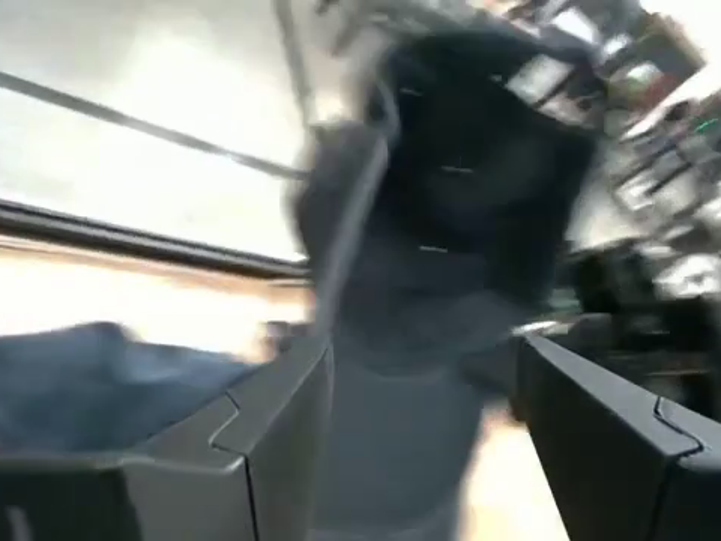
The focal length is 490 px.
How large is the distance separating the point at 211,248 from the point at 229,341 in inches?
3.82

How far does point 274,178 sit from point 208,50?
89.4cm

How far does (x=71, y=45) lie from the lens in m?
1.966

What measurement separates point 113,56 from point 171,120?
0.381 meters

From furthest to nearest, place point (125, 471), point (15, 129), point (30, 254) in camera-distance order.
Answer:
point (15, 129), point (30, 254), point (125, 471)

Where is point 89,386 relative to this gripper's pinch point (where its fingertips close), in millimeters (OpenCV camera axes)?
(-168, 45, 171)

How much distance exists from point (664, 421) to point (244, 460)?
5.6 cm

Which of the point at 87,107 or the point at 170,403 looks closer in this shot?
the point at 170,403

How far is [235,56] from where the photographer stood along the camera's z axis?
2.695 m

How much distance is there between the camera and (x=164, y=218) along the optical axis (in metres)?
1.697

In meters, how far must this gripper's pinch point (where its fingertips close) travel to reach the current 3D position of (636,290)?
0.234

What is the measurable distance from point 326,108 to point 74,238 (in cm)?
274.1

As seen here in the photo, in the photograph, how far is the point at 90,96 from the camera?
185.1cm

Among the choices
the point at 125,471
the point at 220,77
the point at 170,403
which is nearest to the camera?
the point at 125,471

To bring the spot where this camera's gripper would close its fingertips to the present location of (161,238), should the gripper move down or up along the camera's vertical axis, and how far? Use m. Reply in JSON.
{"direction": "up", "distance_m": 0.050}

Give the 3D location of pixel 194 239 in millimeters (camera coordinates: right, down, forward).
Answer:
(-160, -30, 483)

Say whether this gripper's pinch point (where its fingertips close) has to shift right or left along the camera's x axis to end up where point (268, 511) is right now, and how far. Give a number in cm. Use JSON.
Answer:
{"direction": "left", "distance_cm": 2.9}

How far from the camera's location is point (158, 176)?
5.919 feet

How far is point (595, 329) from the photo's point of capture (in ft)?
0.873

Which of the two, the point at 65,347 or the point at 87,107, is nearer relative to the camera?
the point at 65,347

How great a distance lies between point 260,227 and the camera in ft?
6.487

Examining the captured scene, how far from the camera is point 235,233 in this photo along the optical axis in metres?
1.858

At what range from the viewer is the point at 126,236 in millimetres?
441

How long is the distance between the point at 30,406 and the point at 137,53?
2329 mm

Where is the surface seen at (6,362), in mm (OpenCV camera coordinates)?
(-196, 51, 281)

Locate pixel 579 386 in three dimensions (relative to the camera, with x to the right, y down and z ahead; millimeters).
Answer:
(36, 19, 78)

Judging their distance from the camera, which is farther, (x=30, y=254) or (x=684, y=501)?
(x=30, y=254)
